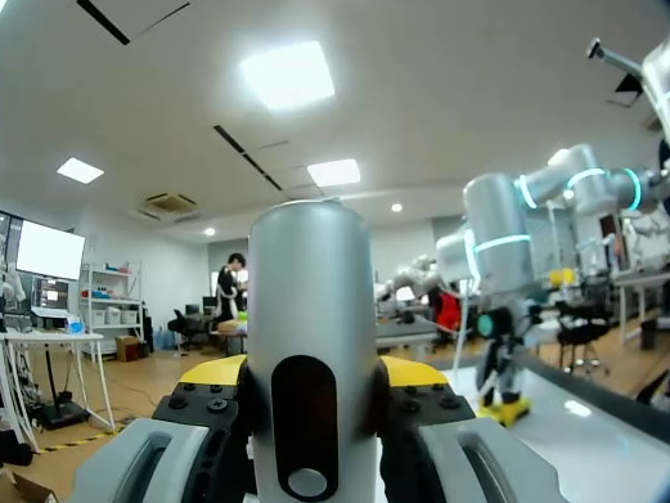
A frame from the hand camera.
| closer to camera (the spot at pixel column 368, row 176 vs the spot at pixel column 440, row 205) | The spot at pixel column 368, row 176 |
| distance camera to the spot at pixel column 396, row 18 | 4.2 ft |
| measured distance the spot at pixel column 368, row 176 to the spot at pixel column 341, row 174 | 1.3 ft |
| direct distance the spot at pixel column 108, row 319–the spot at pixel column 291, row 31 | 15.0 ft |
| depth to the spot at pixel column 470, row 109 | 7.3 ft |
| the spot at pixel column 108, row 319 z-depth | 10.3 ft |
